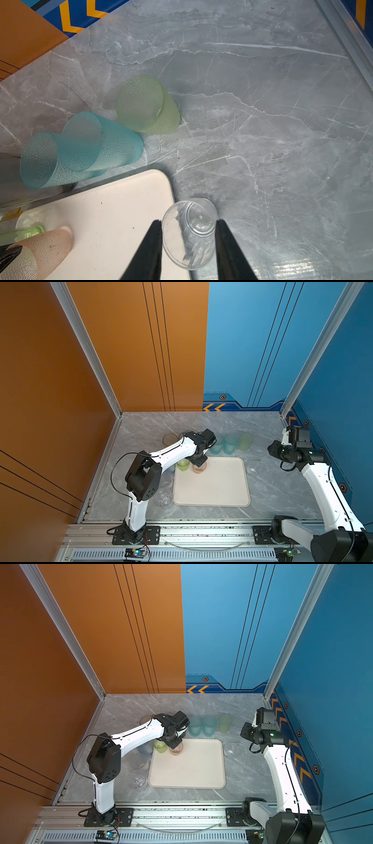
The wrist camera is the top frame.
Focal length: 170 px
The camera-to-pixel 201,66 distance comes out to 325 millimeters.
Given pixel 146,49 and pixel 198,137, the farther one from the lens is pixel 146,49.
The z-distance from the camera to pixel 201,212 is 290 millimeters.
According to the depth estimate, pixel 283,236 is 250 millimeters from the camera.
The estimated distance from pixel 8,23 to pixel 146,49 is 353 millimeters.
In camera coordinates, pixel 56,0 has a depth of 396 millimeters.
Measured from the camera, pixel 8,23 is 412 millimeters away.
